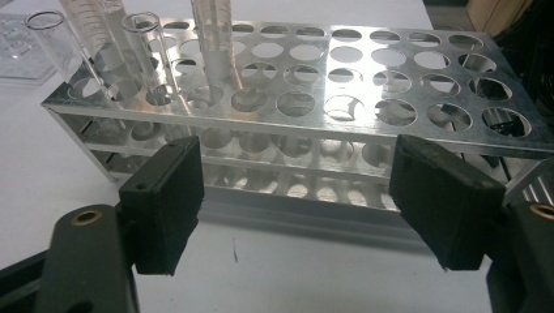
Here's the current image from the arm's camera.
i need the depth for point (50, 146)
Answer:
23.0 cm
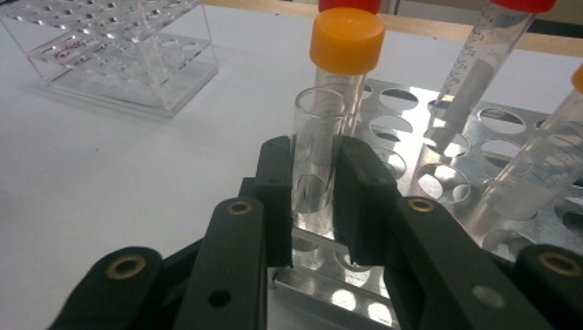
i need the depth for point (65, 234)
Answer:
18.5 cm
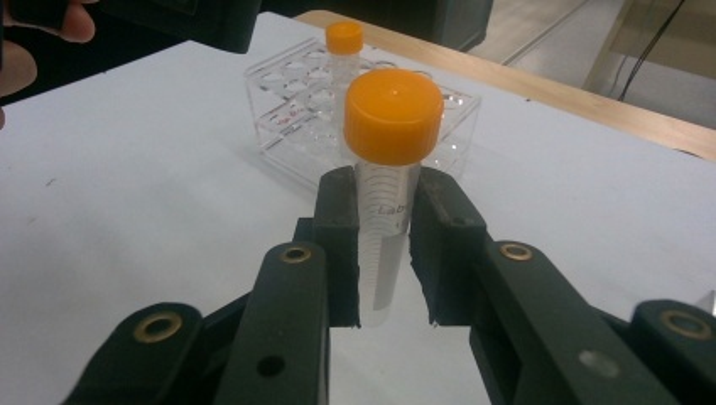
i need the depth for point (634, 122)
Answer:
39.2 cm
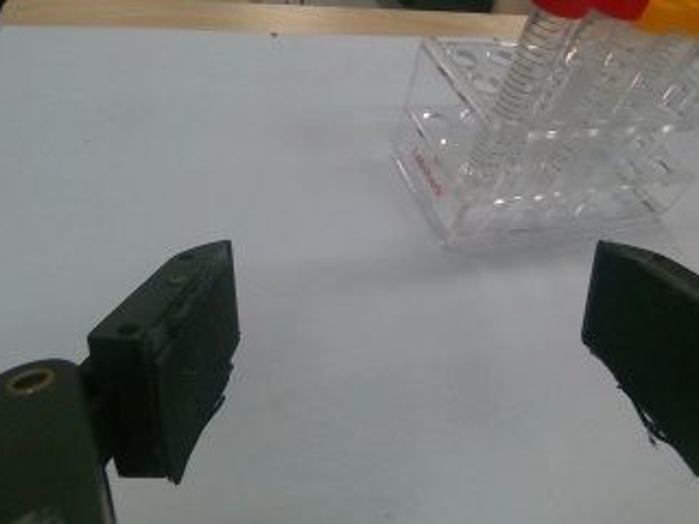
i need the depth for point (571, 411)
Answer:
19.4 cm
